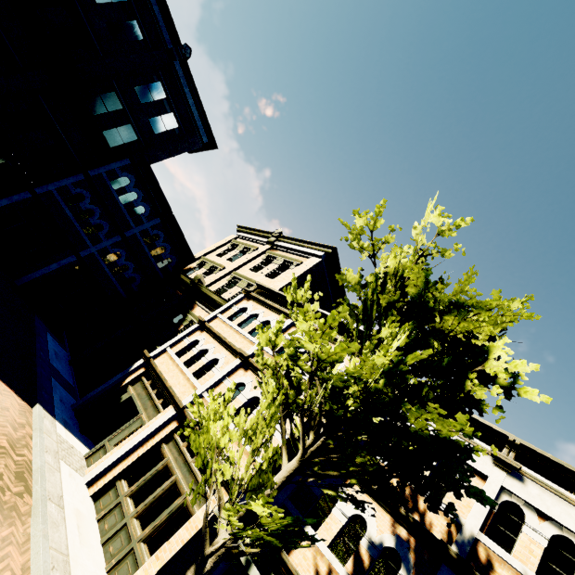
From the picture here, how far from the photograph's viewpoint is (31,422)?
29.0 ft

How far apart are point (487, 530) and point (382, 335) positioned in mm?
6249

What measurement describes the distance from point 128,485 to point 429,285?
403 inches

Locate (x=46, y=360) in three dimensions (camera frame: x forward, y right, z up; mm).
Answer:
(12965, -10482, -3173)

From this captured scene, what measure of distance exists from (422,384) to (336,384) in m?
2.01

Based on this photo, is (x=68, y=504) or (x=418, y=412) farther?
(x=68, y=504)

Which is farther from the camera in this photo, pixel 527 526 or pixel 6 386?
pixel 6 386

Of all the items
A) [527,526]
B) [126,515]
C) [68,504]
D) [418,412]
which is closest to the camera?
[418,412]

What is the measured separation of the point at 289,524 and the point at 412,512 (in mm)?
5844

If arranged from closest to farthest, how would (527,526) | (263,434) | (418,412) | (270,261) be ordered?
(418,412)
(263,434)
(527,526)
(270,261)

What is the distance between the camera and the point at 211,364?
12437 millimetres

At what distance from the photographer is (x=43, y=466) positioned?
7.56m

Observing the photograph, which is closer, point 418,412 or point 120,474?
point 418,412

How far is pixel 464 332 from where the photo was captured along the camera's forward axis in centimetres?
594

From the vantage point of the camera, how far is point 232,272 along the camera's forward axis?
2034 centimetres

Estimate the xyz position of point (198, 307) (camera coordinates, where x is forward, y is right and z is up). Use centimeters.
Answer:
(1770, -527, -119)

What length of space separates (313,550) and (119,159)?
21989mm

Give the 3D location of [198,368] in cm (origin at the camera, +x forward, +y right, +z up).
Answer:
(1217, -362, -332)

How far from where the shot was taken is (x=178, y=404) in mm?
10529

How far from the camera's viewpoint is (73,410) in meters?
12.0

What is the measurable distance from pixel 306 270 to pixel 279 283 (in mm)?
1818

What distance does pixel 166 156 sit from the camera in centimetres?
2051

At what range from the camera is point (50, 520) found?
654 cm
